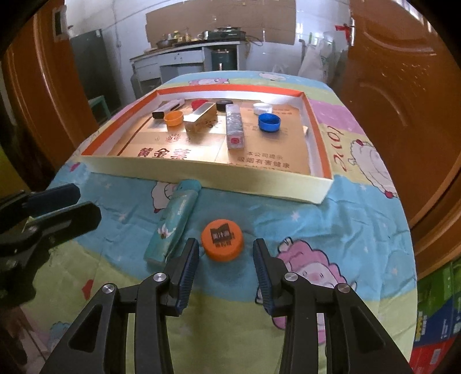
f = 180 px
Question: The orange cap located at (221,236) width?
Answer: 29mm.

Question: Need depth of the blue cap located at (269,122) from the camera.
Answer: 225mm.

Question: How far does the orange cap located at (221,236) sit from the blue cap located at (269,122)?
Answer: 177mm.

